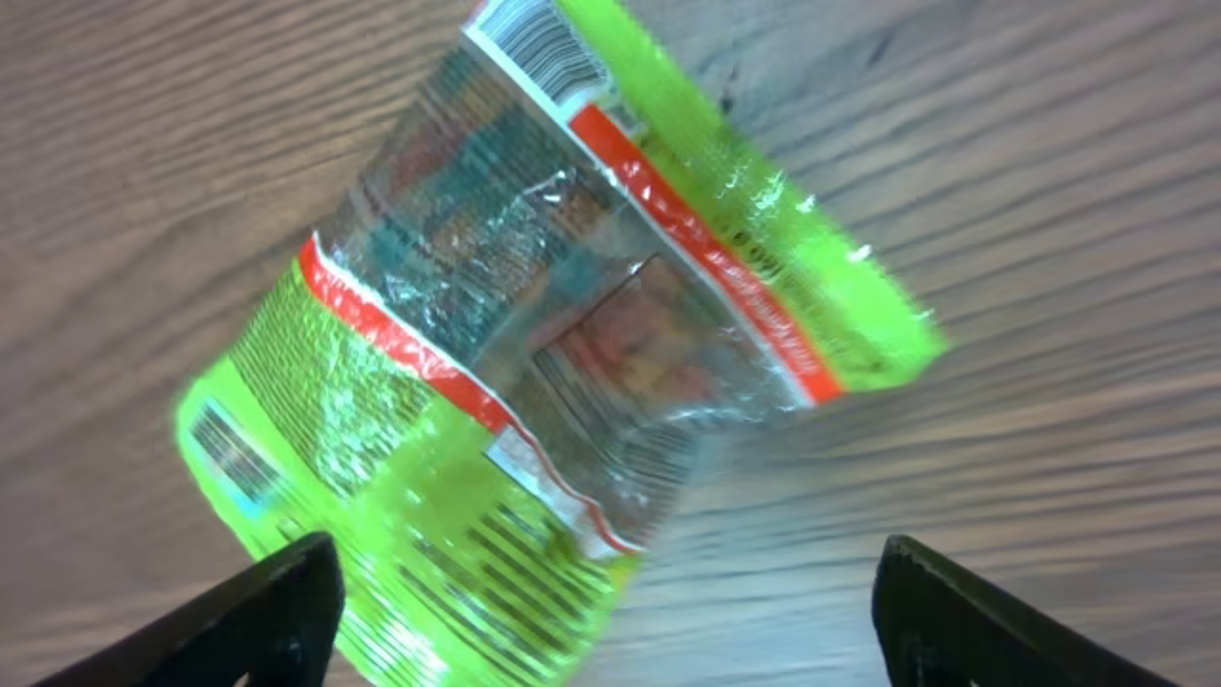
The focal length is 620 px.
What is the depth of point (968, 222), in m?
0.16
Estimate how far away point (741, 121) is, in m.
0.16
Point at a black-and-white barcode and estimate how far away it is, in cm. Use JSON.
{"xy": [231, 451], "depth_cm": 17.6}
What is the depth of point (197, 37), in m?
0.17
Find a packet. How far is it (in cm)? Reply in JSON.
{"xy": [485, 418], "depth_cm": 17.0}
